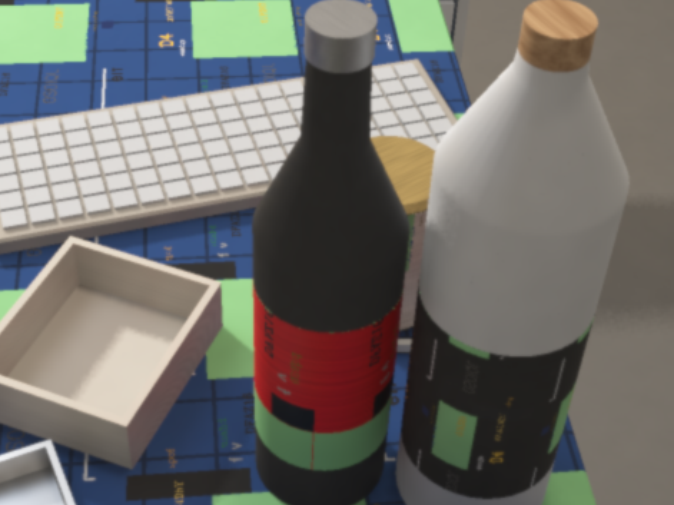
Prompt: I'm checking: the bottle at <328, 282> further than 120 cm from the camera?
Response: no

Prompt: Find the depth of the tray at <96, 351>.
Response: 76 cm

Prompt: which is nearer, the keyboard at <168, 156> or the spot at pixel <46, 275>
Response: the spot at pixel <46, 275>

Prompt: From the camera's point of view, is the spot at pixel <558, 285> or the spot at pixel <670, 439> farther away?
Response: the spot at pixel <670, 439>

Prompt: please estimate depth for the spot at pixel <574, 276>
Response: 53 cm

Prompt: How far is it from the keyboard at <168, 156> over to the spot at pixel <501, 23>?
Response: 201 cm

Prompt: Give the 3D distance separating the tray at <96, 351> and the bottle at <328, 282>.
Response: 26 cm

